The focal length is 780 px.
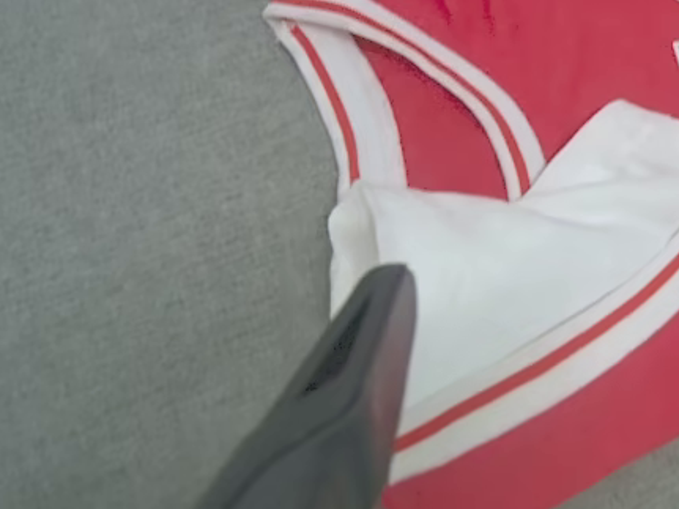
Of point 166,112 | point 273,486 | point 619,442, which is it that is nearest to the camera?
point 273,486

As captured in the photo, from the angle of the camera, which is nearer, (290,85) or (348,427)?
(348,427)

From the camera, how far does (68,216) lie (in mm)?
275

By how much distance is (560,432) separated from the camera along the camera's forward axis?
0.215m

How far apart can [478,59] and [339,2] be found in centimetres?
5.5

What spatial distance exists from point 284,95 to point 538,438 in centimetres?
14.4

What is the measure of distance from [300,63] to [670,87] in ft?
0.433

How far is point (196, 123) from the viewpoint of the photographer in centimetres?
28.3

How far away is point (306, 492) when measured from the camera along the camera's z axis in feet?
0.256

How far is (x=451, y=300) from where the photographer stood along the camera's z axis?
23.3 cm

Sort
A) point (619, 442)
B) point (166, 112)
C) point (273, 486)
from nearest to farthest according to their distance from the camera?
1. point (273, 486)
2. point (619, 442)
3. point (166, 112)

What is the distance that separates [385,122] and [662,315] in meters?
0.112

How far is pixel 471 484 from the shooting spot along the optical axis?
0.217 m

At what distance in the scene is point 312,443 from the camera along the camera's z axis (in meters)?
0.082

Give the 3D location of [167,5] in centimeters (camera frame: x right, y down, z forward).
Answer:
(-6.2, -9.2, 30.9)

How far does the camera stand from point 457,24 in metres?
0.279

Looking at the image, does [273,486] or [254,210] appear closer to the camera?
[273,486]

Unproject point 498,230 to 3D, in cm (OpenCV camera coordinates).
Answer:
(4.8, -0.6, 24.2)

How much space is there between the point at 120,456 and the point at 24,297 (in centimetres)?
5.9

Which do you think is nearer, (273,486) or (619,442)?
(273,486)

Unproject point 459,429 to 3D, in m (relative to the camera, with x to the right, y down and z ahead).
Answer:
(0.032, 0.048, 0.218)

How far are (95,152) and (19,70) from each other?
1.93 inches

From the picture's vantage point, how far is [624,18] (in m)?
0.268
